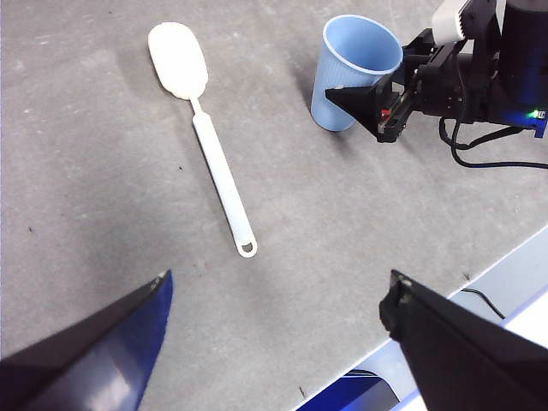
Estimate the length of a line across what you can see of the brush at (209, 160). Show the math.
Real size ≈ 26.0 cm
Opposite edges: (167, 22), (236, 248)
Size in pixels = √((236 - 167)² + (248 - 22)²) = 236 px
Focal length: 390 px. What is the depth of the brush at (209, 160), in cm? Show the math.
Depth = focal length · real size / size in pixels = 390 · 26.0 / 236 = 43.0 cm
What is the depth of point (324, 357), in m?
0.354
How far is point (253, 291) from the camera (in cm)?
36.8
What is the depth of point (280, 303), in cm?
36.8
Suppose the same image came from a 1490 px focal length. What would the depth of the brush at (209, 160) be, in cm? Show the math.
Depth = focal length · real size / size in pixels = 1490 · 26.0 / 236 = 164.2 cm
